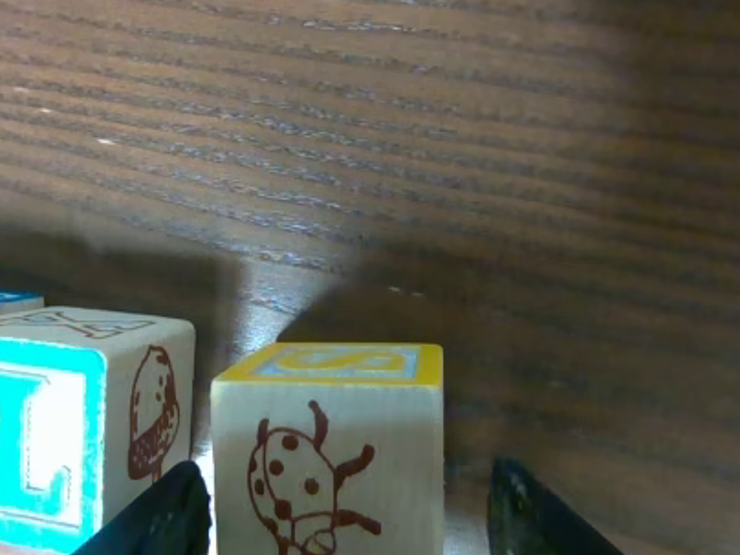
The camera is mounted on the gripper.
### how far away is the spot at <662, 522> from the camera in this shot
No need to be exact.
The spot at <662, 522> sits about 0.10 m away.

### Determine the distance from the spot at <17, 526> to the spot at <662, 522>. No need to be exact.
About 0.10 m.

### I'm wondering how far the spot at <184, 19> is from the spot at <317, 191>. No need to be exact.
Somewhere around 0.04 m.

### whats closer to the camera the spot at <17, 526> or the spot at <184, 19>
The spot at <17, 526> is nearer the lens.

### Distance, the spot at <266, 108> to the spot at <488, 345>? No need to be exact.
I'd say 0.06 m.

